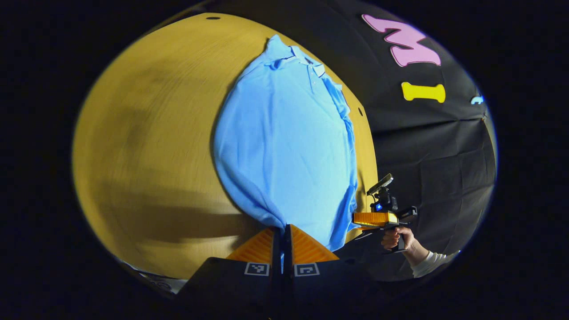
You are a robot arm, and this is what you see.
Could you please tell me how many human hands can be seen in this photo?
One hand
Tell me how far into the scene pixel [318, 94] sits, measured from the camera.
31.8 centimeters
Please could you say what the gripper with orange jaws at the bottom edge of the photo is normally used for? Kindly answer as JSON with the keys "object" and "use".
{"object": "gripper", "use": "grasping and moving objects"}
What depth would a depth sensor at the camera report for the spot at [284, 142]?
19.7 centimeters
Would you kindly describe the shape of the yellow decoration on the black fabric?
It is shaped like a capital letter I.
